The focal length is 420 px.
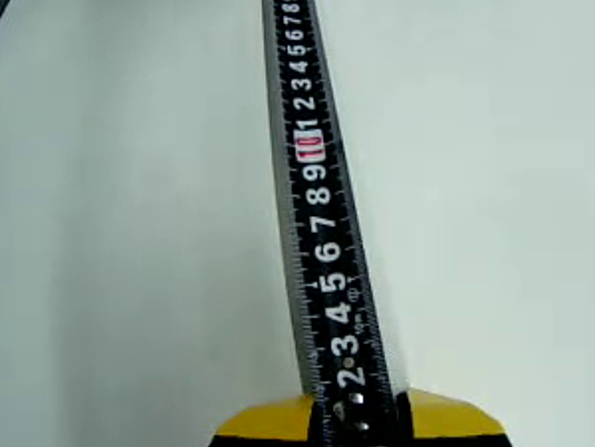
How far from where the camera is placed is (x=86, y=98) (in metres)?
0.191

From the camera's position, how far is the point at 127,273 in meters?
0.156

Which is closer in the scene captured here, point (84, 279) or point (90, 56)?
point (84, 279)

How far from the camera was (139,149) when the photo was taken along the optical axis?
0.575 ft

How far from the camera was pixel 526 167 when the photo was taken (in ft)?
0.498

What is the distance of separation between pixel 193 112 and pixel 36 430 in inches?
6.12

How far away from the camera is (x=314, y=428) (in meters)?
0.094

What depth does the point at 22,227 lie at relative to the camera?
0.170 meters

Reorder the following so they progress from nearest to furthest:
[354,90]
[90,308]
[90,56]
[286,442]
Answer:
[286,442], [90,308], [354,90], [90,56]

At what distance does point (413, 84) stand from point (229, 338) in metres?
0.128

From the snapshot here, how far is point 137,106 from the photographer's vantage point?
18.4 cm

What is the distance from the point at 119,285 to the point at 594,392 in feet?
0.606

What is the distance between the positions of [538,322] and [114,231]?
0.550 feet

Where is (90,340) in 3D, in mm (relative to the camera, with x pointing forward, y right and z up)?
(148, -82, -46)

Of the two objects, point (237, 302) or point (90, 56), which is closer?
point (237, 302)

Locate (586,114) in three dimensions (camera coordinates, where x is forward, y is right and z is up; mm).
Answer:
(157, 133, 50)

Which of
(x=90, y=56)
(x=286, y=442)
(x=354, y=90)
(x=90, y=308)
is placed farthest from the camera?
(x=90, y=56)

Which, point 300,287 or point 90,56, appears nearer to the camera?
point 300,287

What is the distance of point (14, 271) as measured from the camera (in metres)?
0.162

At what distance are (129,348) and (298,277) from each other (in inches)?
2.83

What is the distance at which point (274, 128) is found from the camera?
0.161 m

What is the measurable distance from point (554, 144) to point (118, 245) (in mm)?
187

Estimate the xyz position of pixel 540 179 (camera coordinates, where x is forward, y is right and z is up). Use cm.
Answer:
(14.9, 9.8, 1.7)
